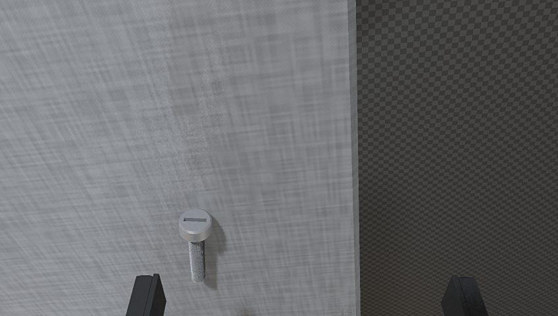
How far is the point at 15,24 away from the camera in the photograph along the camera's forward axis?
0.332ft

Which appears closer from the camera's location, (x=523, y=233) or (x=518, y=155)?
(x=518, y=155)

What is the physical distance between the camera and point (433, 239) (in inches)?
59.53

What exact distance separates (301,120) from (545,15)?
1.074 m

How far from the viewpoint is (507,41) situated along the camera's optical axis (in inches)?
40.85

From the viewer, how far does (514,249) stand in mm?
1556

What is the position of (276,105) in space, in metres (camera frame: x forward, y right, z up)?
(0.117, -0.001, 0.013)

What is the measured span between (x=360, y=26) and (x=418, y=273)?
97.4 centimetres

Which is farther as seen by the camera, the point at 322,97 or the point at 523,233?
the point at 523,233

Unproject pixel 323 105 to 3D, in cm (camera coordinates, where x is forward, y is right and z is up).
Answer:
(11.7, 1.1, 1.3)

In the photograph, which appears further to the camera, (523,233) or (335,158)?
(523,233)

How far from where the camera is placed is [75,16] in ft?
0.329

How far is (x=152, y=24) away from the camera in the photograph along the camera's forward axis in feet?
0.334

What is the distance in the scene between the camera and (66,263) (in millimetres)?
161

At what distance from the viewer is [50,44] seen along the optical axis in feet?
0.343

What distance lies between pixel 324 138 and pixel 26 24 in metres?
0.073

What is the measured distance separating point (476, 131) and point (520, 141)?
128mm
